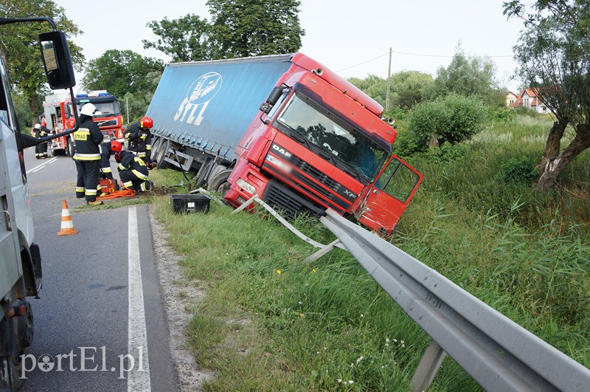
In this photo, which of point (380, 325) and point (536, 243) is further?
point (536, 243)

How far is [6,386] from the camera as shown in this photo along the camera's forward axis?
312 centimetres

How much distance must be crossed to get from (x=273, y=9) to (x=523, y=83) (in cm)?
4590

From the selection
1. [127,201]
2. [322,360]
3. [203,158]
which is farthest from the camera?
[203,158]

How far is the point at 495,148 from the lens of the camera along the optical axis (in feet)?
54.2

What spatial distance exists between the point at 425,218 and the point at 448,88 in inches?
1272

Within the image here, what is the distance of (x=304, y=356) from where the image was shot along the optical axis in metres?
3.86

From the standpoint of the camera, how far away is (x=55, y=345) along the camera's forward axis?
433 cm

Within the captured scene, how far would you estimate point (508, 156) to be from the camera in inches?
586

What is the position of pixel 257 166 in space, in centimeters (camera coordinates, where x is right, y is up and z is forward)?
(-62, 48, 927)

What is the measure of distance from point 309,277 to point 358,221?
3.99 metres

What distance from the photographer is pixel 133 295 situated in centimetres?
555

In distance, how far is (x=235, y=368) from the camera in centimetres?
372

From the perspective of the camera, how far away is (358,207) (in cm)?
937

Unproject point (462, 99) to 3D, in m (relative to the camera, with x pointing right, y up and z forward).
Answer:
(5.55, 3.21, 18.77)

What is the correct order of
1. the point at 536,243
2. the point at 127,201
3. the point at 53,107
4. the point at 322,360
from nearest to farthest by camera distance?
1. the point at 322,360
2. the point at 536,243
3. the point at 127,201
4. the point at 53,107

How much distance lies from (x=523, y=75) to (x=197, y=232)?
826 centimetres

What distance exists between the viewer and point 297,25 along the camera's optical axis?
55688mm

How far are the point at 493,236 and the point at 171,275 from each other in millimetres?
4742

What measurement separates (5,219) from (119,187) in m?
10.6

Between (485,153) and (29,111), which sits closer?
(29,111)

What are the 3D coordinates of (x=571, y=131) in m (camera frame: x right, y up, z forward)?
(6.47, 1.50, 13.20)

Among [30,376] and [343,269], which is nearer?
[30,376]
